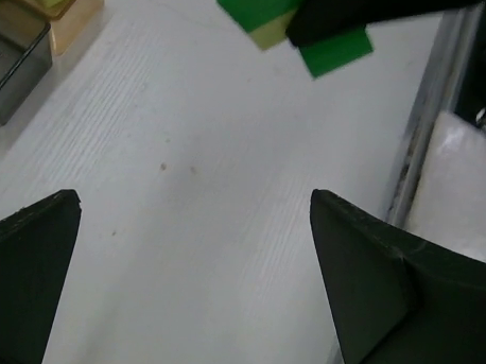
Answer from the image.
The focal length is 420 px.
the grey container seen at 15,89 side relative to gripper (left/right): Left.
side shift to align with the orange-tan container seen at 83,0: 0.094 m left.
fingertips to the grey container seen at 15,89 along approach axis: 0.155 m.
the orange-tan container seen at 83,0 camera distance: 0.334 m.
